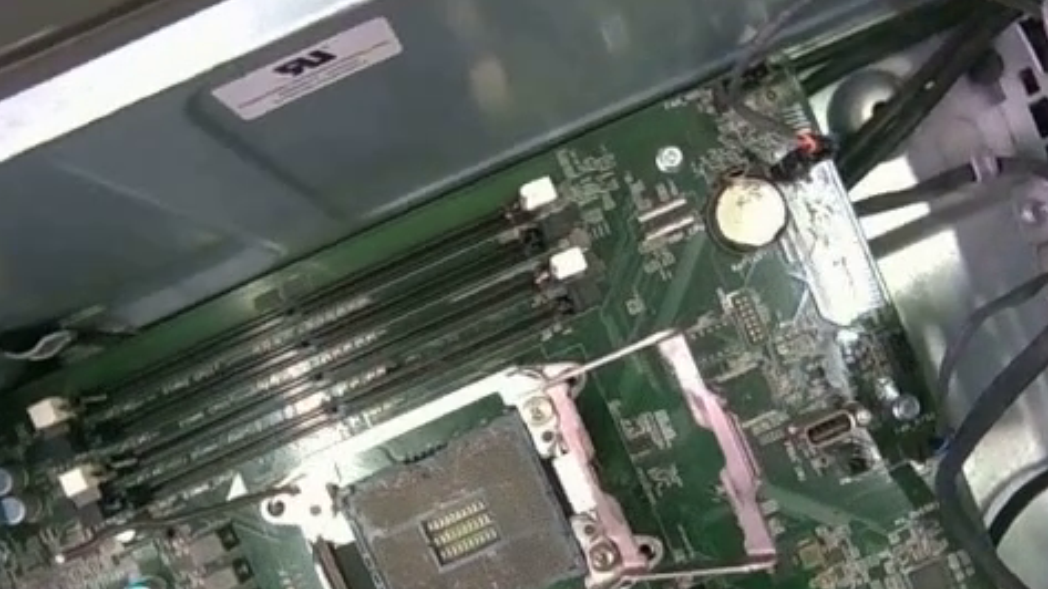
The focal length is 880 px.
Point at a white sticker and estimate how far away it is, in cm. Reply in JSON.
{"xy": [371, 43], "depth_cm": 14.4}
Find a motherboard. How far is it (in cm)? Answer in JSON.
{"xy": [612, 384], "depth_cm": 26.0}
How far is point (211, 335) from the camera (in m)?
0.256
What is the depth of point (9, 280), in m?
0.182
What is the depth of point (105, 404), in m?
0.253
